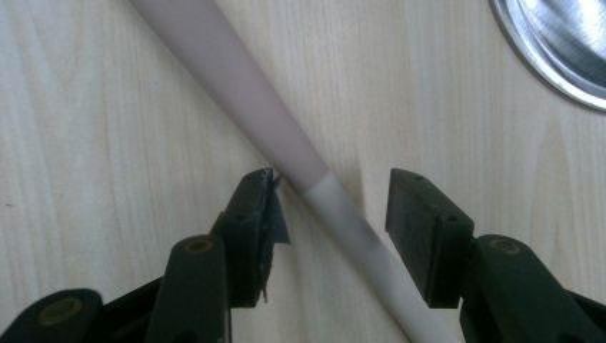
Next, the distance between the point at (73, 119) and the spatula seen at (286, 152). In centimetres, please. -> 8.2 cm.
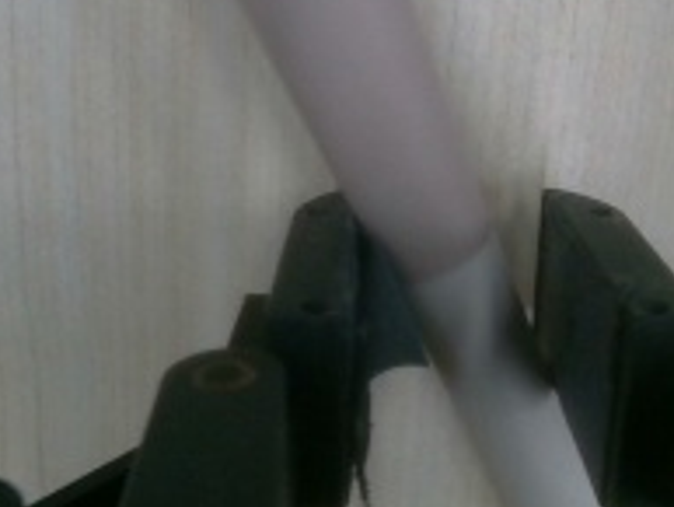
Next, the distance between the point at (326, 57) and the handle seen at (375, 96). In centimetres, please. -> 0.7 cm.
